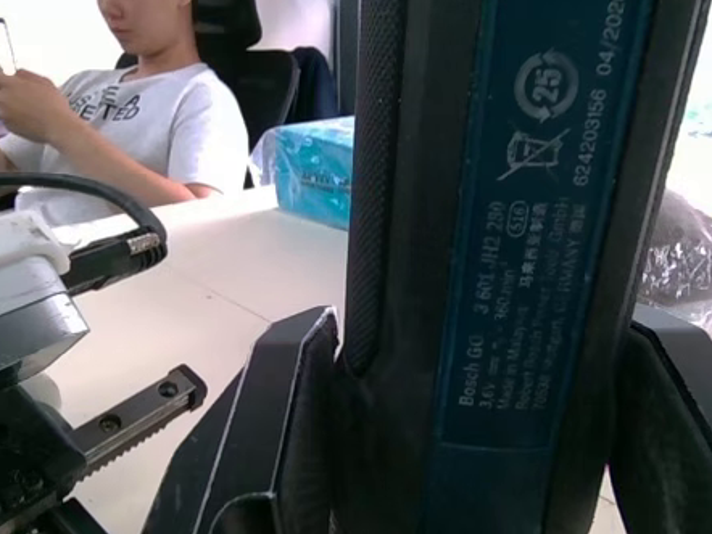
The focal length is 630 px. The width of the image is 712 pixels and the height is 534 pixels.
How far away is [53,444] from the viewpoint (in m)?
0.140

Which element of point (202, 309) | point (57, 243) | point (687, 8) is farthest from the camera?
point (202, 309)

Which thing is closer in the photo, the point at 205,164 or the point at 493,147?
the point at 493,147

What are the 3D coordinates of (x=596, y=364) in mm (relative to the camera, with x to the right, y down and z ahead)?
(27, 11, 69)

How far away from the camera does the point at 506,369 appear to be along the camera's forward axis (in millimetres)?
67

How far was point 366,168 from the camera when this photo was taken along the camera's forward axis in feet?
0.223

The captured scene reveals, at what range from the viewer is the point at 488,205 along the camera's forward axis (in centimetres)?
6.2

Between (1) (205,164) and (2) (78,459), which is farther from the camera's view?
(1) (205,164)

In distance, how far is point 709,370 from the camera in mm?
66

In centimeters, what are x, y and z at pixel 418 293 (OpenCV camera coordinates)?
(0.7, 0.3, 6.7)

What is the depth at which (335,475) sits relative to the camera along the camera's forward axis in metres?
0.083

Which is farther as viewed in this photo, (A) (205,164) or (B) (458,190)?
(A) (205,164)

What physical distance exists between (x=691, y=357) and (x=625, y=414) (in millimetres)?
11

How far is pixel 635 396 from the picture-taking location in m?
0.072

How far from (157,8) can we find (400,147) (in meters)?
1.075

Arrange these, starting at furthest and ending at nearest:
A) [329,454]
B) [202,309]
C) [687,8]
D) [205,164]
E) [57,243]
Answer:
1. [205,164]
2. [202,309]
3. [57,243]
4. [329,454]
5. [687,8]

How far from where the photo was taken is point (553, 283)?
6.4cm

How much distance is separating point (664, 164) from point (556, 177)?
12 mm

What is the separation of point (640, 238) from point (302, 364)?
0.131ft

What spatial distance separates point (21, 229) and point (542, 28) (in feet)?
0.317

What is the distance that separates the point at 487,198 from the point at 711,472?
0.111ft

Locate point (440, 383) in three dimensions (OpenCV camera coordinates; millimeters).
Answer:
(9, 13, 69)

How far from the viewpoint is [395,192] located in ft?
0.216
